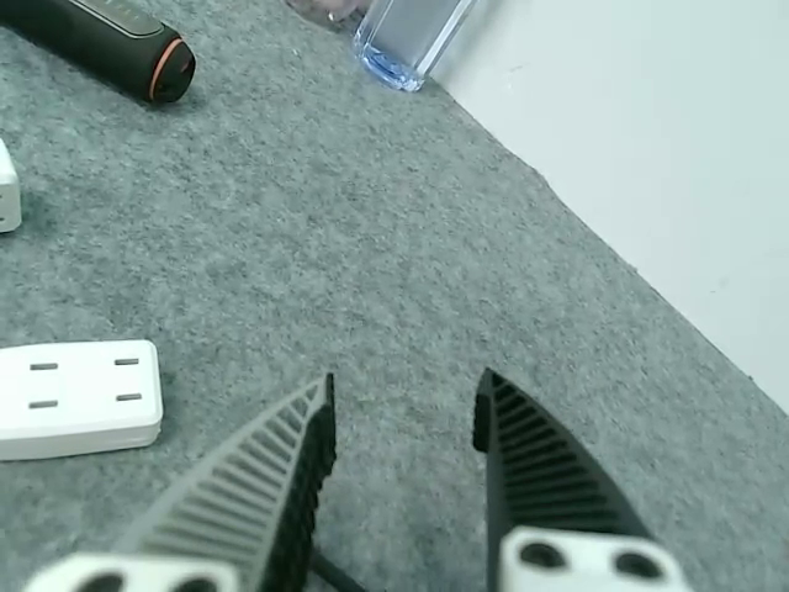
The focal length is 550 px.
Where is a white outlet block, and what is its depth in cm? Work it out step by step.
Position in the image: (75, 394)
Edges: (75, 341), (83, 452)
Size in the image = √((83 − 75)² + (452 − 341)²) = 111 px
Actual size ≈ 3.3 cm
Depth = focal length × actual size ÷ size in the image = 550 × 3.3 ÷ 111 = 16.4 cm
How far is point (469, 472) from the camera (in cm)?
24.5
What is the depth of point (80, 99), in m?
0.256
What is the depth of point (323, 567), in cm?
19.0
